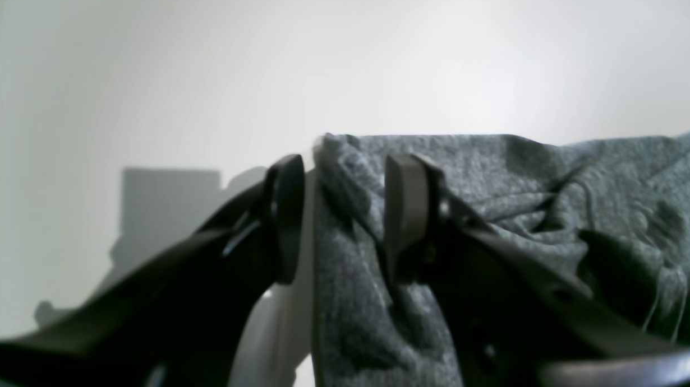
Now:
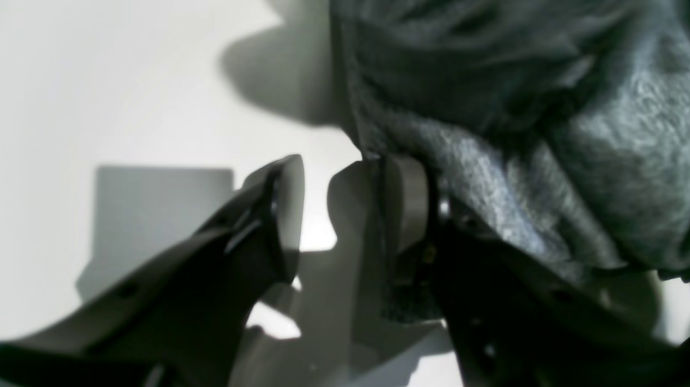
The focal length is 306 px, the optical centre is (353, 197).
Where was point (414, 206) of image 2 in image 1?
moved
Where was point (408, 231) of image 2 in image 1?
on the gripper
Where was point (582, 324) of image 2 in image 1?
on the gripper
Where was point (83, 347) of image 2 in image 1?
on the gripper
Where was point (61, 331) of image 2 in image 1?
on the gripper
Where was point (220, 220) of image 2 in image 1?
on the gripper
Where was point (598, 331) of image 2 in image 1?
on the gripper
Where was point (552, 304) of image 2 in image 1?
on the gripper
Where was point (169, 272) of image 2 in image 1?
on the gripper
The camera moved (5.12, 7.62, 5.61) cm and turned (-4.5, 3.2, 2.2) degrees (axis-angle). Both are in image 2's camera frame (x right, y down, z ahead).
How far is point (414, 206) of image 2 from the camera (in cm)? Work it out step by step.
In image 1: it moved, so can't triangulate
Estimated depth ≈ 8.6 cm
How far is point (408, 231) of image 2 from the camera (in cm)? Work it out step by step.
In image 1: it moves with the camera, so can't triangulate
Estimated depth ≈ 8.7 cm
